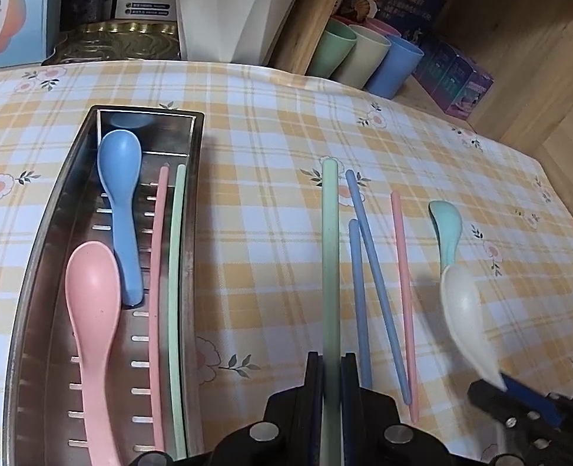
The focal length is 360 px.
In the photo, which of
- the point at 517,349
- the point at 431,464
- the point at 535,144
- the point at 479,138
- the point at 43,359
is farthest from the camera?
the point at 535,144

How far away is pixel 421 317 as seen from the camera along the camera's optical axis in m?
0.261

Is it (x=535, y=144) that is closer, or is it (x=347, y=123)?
(x=347, y=123)

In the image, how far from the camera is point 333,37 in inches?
16.42

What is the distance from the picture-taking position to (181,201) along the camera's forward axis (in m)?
0.258

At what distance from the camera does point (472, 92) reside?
601 millimetres

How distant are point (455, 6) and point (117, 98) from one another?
75.6 centimetres

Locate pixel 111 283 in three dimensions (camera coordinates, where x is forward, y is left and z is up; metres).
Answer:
(0.186, 0.100, -0.026)

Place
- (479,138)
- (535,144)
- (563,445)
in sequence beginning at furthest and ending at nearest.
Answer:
(535,144) > (479,138) > (563,445)

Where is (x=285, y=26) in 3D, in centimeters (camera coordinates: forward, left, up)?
(44.0, 0.8, 28.4)

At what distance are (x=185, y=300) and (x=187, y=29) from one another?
0.366 m

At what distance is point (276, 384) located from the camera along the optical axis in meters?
0.198

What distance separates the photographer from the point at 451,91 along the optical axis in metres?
0.617

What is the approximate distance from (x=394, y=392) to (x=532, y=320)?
7.72 inches

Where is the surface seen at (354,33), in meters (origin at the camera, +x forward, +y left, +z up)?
(0.453, -0.088, 0.284)

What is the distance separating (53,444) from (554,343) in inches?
16.79

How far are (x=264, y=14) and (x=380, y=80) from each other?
250 mm

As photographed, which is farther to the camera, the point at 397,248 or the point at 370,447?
the point at 397,248

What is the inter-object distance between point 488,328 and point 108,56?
57.1cm

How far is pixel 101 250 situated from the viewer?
193 millimetres

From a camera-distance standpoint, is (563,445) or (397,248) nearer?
(563,445)

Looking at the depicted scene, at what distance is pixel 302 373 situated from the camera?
8.09 inches

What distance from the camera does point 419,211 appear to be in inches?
13.73
